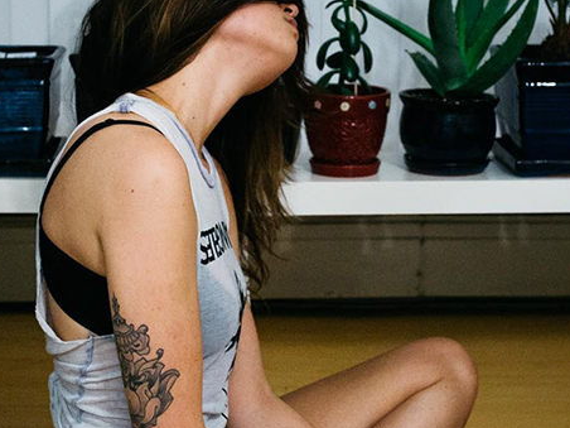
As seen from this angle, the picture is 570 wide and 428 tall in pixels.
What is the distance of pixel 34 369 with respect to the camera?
2888mm

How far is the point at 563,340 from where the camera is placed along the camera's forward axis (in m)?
3.15

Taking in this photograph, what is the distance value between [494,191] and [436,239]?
85cm

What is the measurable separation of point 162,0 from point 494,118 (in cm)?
121

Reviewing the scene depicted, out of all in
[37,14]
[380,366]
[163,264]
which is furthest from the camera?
[37,14]

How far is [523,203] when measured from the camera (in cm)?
249

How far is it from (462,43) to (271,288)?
1007 mm

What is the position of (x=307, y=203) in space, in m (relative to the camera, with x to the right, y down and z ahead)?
(0.04, -0.02, 2.47)

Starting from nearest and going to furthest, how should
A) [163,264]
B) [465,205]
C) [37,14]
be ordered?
1. [163,264]
2. [465,205]
3. [37,14]

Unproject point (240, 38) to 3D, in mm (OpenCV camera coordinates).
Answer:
(-51, -200, 1524)

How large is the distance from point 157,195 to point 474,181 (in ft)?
4.00

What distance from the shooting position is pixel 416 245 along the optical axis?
10.9 feet

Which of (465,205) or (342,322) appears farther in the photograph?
(342,322)

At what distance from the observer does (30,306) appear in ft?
10.9

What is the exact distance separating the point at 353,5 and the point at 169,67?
42.0 inches

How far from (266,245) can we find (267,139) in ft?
0.52

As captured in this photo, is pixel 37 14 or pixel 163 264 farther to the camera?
pixel 37 14

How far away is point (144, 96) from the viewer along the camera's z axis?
1.52 m

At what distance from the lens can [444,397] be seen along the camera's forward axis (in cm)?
186

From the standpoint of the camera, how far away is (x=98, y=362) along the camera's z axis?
1.50 meters

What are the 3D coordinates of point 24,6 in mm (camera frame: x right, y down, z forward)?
(-608, -483, 3090)

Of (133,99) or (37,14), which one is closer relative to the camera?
(133,99)

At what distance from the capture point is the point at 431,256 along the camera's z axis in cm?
333
